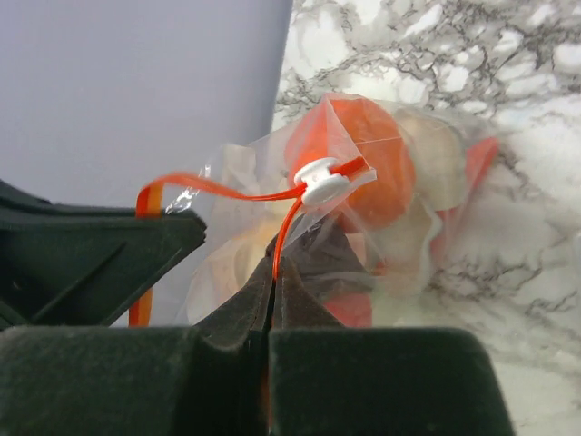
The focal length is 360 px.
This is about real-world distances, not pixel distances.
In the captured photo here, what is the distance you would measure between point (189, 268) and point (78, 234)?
0.44 m

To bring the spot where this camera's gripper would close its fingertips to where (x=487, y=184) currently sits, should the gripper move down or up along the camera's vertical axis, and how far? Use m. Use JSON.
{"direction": "up", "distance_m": 0.047}

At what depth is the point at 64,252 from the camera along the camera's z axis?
0.519 ft

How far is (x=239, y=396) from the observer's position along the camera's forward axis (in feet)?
0.18

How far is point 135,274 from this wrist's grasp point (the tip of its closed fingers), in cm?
7.0

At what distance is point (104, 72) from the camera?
0.46 m

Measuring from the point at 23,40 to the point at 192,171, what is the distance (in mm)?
249

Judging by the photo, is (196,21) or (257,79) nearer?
(196,21)

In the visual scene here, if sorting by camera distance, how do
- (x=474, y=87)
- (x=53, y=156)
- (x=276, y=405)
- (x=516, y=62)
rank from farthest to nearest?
(x=53, y=156) → (x=474, y=87) → (x=516, y=62) → (x=276, y=405)

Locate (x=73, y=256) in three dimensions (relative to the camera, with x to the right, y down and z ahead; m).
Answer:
(-0.099, 0.017, 0.159)

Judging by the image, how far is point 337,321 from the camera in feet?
0.27

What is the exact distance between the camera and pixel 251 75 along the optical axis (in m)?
0.56

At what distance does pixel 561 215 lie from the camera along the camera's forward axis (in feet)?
0.77

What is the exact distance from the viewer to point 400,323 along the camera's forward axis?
1.098 ft

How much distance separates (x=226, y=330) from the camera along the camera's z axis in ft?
0.25

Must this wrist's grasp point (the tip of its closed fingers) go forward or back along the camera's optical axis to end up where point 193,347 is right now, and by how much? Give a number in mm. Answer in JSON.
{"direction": "back", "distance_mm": 112}

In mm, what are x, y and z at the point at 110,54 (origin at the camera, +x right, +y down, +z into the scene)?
(-237, -214, 457)

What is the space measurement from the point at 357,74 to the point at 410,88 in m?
0.08

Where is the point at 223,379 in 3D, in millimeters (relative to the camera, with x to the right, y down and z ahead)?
(-9, 21, 48)

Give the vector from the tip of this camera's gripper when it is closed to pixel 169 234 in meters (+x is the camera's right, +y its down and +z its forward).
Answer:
(-0.052, -0.013, 0.019)

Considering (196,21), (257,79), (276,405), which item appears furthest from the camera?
(257,79)

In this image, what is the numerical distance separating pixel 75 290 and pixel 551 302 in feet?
0.93

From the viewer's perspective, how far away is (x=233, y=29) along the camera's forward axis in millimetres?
531

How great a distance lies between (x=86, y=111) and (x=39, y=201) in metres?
0.34

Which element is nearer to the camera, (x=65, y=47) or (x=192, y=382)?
(x=192, y=382)

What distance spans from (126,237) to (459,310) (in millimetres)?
256

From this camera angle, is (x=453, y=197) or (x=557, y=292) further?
(x=453, y=197)
